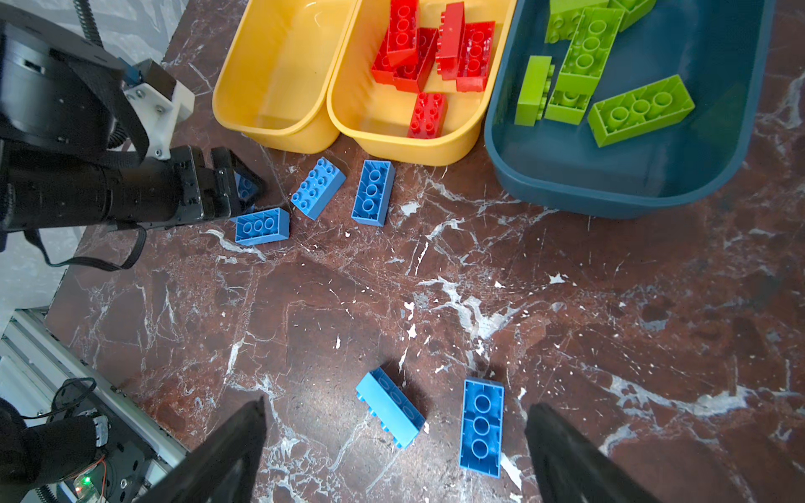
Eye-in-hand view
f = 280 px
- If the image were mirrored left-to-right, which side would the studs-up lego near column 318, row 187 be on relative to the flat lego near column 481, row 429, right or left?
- Right
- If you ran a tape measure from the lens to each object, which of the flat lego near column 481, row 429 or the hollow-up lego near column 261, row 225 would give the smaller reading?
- The flat lego
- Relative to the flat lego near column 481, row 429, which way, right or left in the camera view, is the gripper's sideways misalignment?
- Left
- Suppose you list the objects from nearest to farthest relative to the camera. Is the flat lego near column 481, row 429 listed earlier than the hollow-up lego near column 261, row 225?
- Yes
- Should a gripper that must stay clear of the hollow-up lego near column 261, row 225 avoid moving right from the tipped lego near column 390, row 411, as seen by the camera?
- No
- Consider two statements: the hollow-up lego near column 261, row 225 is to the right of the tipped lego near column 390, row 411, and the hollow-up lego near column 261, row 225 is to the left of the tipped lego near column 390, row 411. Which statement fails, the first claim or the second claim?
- The first claim
